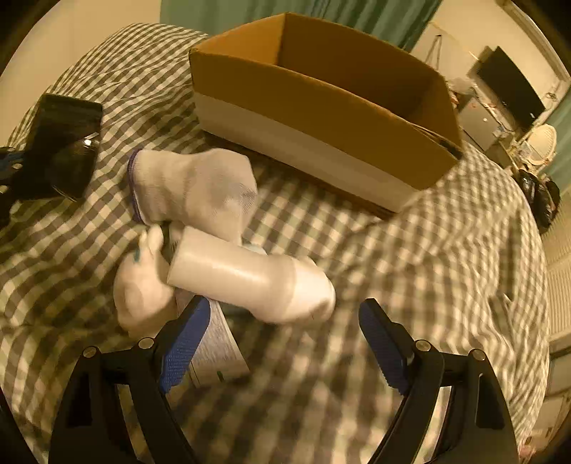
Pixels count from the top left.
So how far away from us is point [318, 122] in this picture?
132 millimeters
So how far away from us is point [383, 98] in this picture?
239 millimeters
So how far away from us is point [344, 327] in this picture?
138 millimeters
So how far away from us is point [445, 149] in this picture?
103 millimeters
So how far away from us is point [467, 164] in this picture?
231 millimeters
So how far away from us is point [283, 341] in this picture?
133 millimeters
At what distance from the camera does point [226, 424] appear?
77 millimeters
